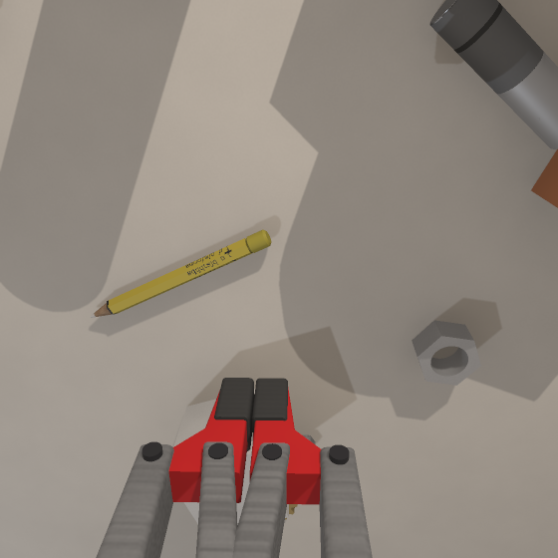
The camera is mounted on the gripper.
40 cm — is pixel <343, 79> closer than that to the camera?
yes

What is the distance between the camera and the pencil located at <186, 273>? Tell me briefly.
The pencil located at <186, 273> sits about 20.7 cm away.

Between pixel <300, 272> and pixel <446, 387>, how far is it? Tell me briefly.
I get 9.8 cm.

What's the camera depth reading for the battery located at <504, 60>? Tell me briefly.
15.4 cm, roughly.

